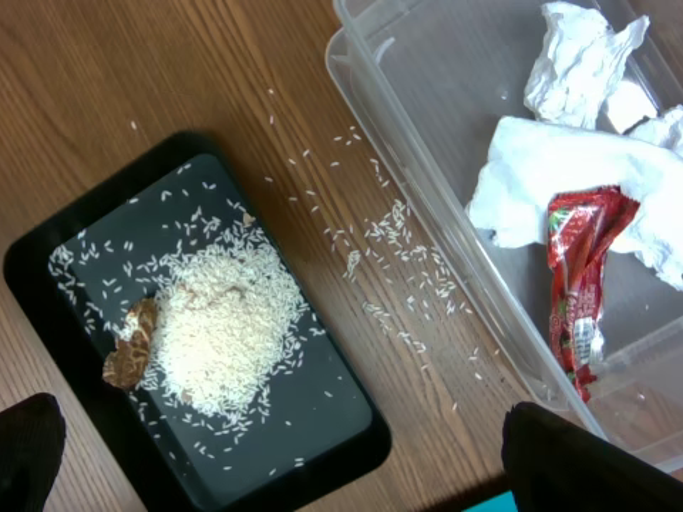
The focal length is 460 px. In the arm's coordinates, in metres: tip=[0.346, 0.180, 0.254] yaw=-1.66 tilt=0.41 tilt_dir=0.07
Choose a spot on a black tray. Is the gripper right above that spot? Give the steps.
Black tray: at (333, 434)
Spot straight below the gripper: (308, 283)
Offset right in the image ≈ 0.021 m
Offset up in the image ≈ -0.118 m
Image right, in the arm's axes = (cos(yaw), sin(yaw)) = (cos(-1.66), sin(-1.66)) = (-0.089, -0.996)
Image up, in the arm's axes = (-sin(yaw), cos(yaw)) = (0.996, -0.089)
Move = offset right · image right + offset up · image up = 0.021 · (-0.089, -0.996) + (-0.118) · (0.996, -0.089) = (-0.119, -0.010) m
Goal = tip + move = (0.346, 0.180) + (-0.119, -0.010) = (0.227, 0.170) m
Distance to move = √((-0.119)² + (-0.010)²) = 0.119 m
Lined up (within 0.02 m)? 0.119 ≥ 0.02, so no
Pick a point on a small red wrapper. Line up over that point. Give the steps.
Small red wrapper: at (589, 215)
Spot straight below the gripper: (308, 283)
Offset right in the image ≈ 0.181 m
Offset up in the image ≈ 0.052 m
Image right, in the arm's axes = (cos(yaw), sin(yaw)) = (cos(-1.66), sin(-1.66)) = (-0.089, -0.996)
Image up, in the arm's axes = (-sin(yaw), cos(yaw)) = (0.996, -0.089)
Move = offset right · image right + offset up · image up = 0.181 · (-0.089, -0.996) + 0.052 · (0.996, -0.089) = (0.036, -0.185) m
Goal = tip + move = (0.346, 0.180) + (0.036, -0.185) = (0.382, -0.005) m
Distance to move = √(0.036² + (-0.185)²) = 0.188 m
Lined up to begin with (within 0.02 m)? 0.188 ≥ 0.02, so no
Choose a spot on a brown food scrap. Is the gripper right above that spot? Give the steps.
Brown food scrap: at (128, 360)
Spot straight below the gripper: (308, 283)
Offset right in the image ≈ -0.134 m
Offset up in the image ≈ -0.058 m
Image right, in the arm's axes = (cos(yaw), sin(yaw)) = (cos(-1.66), sin(-1.66)) = (-0.089, -0.996)
Image up, in the arm's axes = (-sin(yaw), cos(yaw)) = (0.996, -0.089)
Move = offset right · image right + offset up · image up = -0.134 · (-0.089, -0.996) + (-0.058) · (0.996, -0.089) = (-0.046, 0.139) m
Goal = tip + move = (0.346, 0.180) + (-0.046, 0.139) = (0.300, 0.319) m
Distance to move = √((-0.046)² + 0.139²) = 0.146 m
Lined up (within 0.02 m)? 0.146 ≥ 0.02, so no
